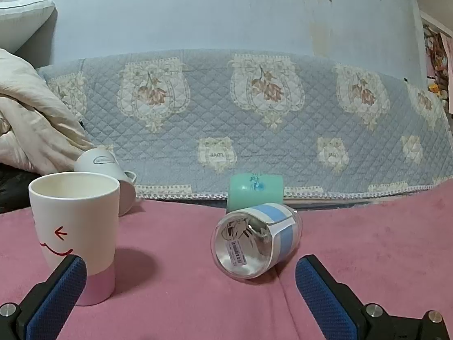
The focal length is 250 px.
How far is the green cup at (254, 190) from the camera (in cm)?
40.6
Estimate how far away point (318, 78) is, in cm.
55.4
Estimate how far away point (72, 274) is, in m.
0.093
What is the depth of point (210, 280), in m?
0.256
